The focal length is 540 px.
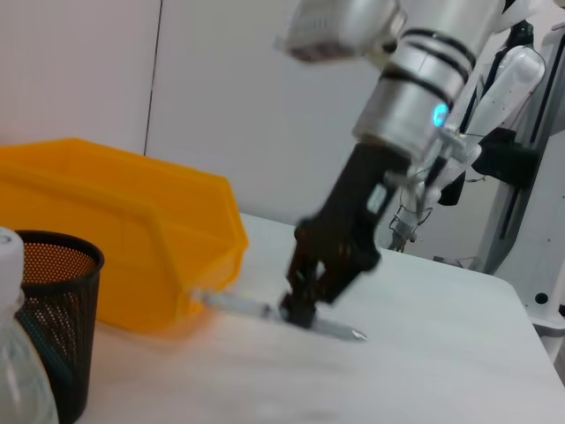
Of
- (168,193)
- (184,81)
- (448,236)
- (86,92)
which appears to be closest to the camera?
(168,193)

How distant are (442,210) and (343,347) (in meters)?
2.081

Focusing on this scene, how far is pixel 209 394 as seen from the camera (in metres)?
0.397

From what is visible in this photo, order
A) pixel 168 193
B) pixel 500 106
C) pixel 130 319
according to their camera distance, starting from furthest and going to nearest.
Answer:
pixel 500 106 > pixel 168 193 > pixel 130 319

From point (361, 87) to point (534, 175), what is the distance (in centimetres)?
130.5

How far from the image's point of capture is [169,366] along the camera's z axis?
0.422 metres

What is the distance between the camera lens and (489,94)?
5.902ft

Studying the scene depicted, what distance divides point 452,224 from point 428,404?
7.008 feet

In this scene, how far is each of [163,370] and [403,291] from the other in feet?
1.139

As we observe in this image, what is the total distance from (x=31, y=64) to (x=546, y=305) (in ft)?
6.207

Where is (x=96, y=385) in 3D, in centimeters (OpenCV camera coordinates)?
(-12.7, 12.1, 38.4)

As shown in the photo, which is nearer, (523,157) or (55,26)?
(55,26)

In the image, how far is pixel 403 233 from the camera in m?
2.036

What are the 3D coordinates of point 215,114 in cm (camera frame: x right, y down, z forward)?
(-9.8, -16.1, 86.7)

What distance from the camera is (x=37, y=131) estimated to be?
62.4 cm

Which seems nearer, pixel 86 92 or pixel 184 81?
pixel 86 92

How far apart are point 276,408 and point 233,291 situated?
19.3 cm

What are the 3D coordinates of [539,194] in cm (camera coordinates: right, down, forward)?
(90.2, -6.6, 186.5)

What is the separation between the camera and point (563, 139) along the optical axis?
5.919ft

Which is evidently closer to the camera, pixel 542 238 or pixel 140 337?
pixel 140 337

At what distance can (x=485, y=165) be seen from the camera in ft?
6.278

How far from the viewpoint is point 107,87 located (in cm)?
74.7

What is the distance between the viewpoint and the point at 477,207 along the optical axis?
2.419m
